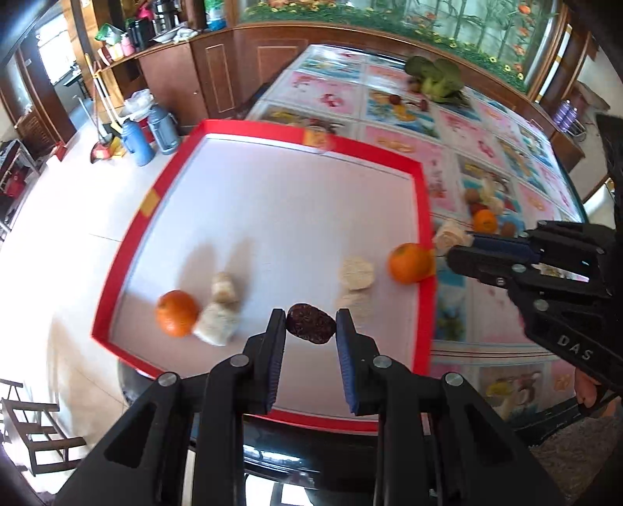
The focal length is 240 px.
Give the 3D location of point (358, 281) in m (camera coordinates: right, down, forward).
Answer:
(0.037, 0.019, 0.178)

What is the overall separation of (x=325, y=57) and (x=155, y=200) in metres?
0.51

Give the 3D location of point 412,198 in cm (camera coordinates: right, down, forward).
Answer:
(11.2, -6.3, 23.7)

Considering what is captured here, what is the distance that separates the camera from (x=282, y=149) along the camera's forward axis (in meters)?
0.25

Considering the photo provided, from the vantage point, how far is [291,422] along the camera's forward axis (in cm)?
12.2

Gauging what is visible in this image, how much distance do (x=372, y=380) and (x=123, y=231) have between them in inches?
56.76

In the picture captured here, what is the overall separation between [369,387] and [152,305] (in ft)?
0.59

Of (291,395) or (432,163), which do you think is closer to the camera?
(291,395)

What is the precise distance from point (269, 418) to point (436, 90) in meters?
0.55

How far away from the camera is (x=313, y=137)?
23.1cm

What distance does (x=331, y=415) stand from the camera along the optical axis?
0.15m

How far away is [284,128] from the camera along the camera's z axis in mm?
232

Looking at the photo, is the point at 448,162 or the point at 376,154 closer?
the point at 376,154

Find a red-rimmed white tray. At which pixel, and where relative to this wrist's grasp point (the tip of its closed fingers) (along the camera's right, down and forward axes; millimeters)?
(423,195), offset (116, -97, 87)

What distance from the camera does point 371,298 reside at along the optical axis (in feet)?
0.62

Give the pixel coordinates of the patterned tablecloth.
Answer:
(488, 314)

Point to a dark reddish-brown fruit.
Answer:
(310, 324)

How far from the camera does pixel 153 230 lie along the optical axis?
0.636 ft

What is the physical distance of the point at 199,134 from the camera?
0.23 meters

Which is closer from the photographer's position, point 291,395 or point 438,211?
point 291,395
